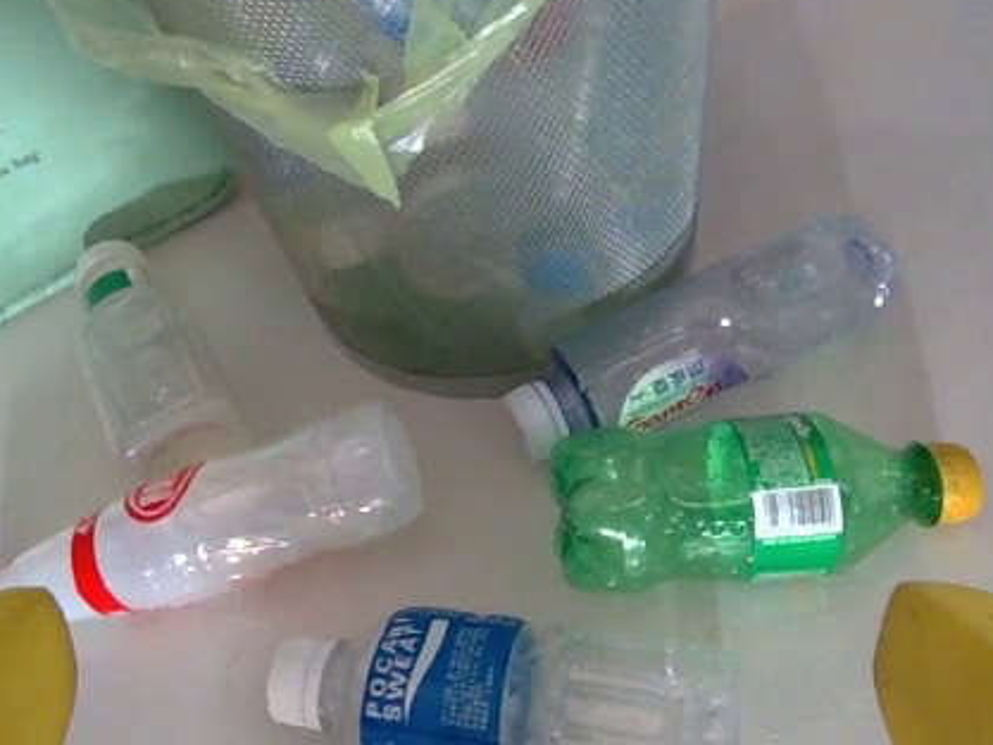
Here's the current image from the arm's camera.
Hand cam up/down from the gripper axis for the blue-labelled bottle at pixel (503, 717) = down
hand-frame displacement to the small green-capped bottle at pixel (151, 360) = 15 cm to the left / 15 cm down / 31 cm forward
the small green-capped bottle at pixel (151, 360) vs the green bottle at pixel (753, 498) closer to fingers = the green bottle
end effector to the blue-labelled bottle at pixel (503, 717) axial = 14 cm
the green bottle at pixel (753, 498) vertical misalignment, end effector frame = 14 cm down
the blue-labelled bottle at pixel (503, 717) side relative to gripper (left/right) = right
